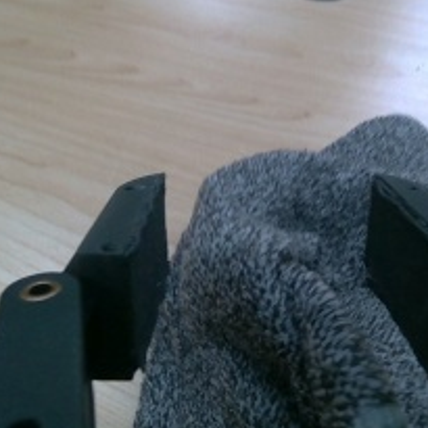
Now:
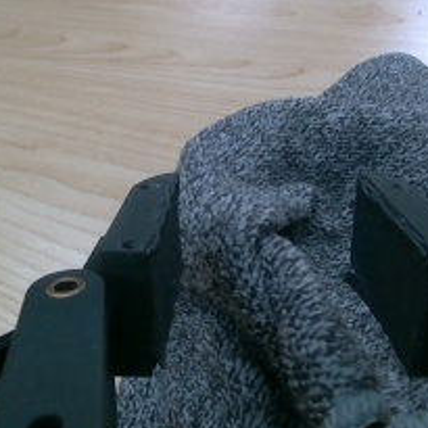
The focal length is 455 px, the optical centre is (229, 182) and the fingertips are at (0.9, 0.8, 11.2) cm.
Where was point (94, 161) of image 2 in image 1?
[104, 186]
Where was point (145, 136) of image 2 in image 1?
[154, 165]
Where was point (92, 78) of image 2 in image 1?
[103, 99]
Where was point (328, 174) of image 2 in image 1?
[332, 229]
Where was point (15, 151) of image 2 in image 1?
[23, 167]
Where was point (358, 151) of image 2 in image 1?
[362, 211]
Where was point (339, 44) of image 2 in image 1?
[343, 92]
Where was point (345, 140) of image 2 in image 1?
[351, 200]
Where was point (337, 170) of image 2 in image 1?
[340, 226]
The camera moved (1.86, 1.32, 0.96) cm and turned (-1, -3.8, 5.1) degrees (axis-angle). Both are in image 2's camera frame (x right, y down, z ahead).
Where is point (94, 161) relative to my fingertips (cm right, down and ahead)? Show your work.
Same point in image 1: (104, 186)
Lens distortion: small
With the camera's turn undone = (104, 186) rotated by (1, 3.8, -5.1) degrees = (136, 188)
Shift in x = 136 − 94 = 42 px
Pixels from centre = 136 − 229 = -93 px
Depth = (focal length × move right − pixels from centre × move ahead) / shift = (455 × 1.86 − (-93) × 0.96) / 42 = (846.3 − (-89.28)) / 42 = 935.58 / 42 = 22.3 cm
Right of the camera = (x − centre x) × depth / focal length = (94 − 229) × 22.3 / 455 = -6.6 cm
Down from the camera = (y − centre y) × depth / focal length = (161 − 182) × 22.3 / 455 = -1.0 cm
From the fingertips = (right, down, depth) − fingertips = (-6.6, -1.0, 22.3) − (0.9, 0.8, 11.2) = (-7.5, -1.8, 11.1) cm
If I closed now, would that point be between the fingertips? no
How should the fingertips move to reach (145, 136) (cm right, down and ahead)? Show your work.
Same point in image 1: (154, 165)
Lens distortion: small
With the camera's turn undone = (154, 165) rotated by (1, 3.8, -5.1) degrees = (183, 163)
Shift in x = 183 − 145 = 38 px
Pixels from centre = 183 − 229 = -46 px
Depth = (focal length × move right − pixels from centre × move ahead) / shift = (455 × 1.86 − (-46) × 0.96) / 38 = (846.3 − (-44.16)) / 38 = 890.46 / 38 = 23.4 cm
Right of the camera = (x − centre x) × depth / focal length = (145 − 229) × 23.4 / 455 = -4.3 cm
Down from the camera = (y − centre y) × depth / focal length = (136 − 182) × 23.4 / 455 = -2.4 cm
From the fingertips = (right, down, depth) − fingertips = (-4.3, -2.4, 23.4) − (0.9, 0.8, 11.2) = (-5.2, -3.2, 12.2) cm
If I closed now, would that point be between the fingertips? no
